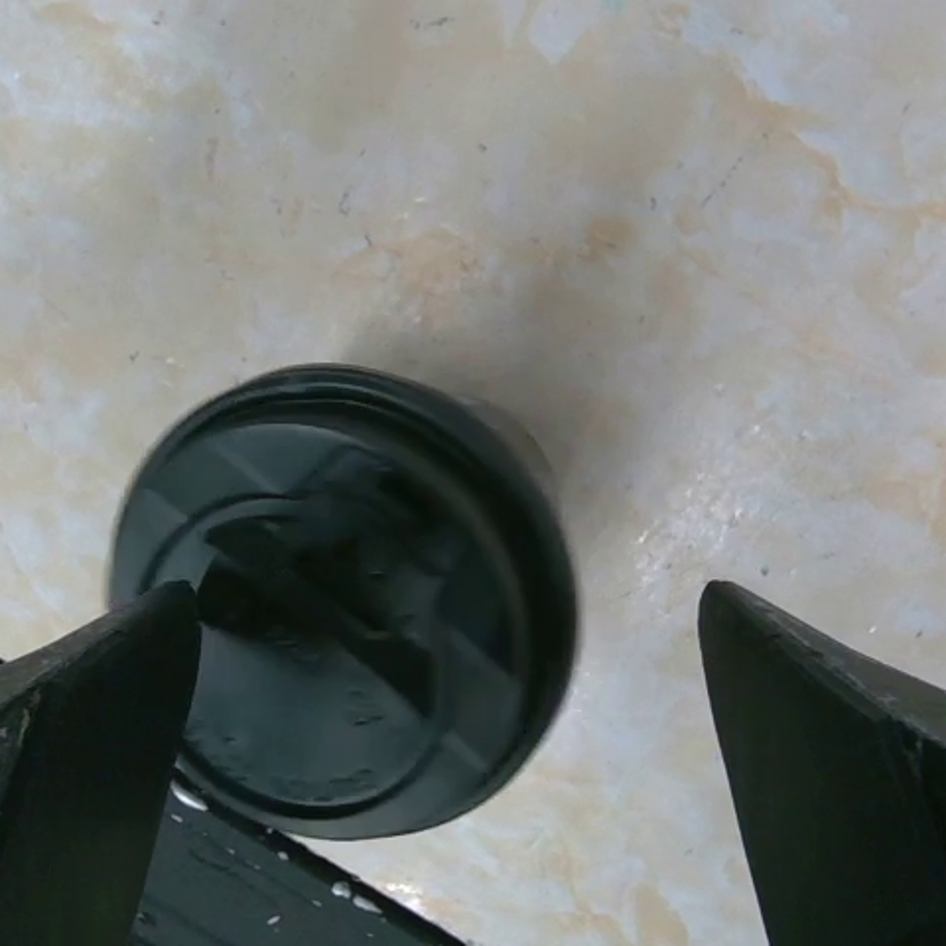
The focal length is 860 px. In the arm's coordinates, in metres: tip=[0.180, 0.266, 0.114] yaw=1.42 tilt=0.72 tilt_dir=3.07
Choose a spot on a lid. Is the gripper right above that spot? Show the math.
Lid: pixel (345, 513)
Where the gripper would land: (449, 596)
Offset right in the picture ≈ -0.017 m
Offset up in the picture ≈ 0.015 m
Picture right, in the arm's axes = (cos(yaw), sin(yaw)) = (cos(1.42), sin(1.42)) = (0.150, 0.989)
Picture up, in the arm's axes = (-sin(yaw), cos(yaw)) = (-0.989, 0.150)
Move = offset right × picture right + offset up × picture up = -0.017 × (0.150, 0.989) + 0.015 × (-0.989, 0.150) = (-0.017, -0.015) m
Target = tip + move = (0.180, 0.266) + (-0.017, -0.015) = (0.163, 0.251) m
Length of the move = √((-0.017)² + (-0.015)²) = 0.023 m
Lined up (within 0.02 m)? 0.023 ≥ 0.02, so no
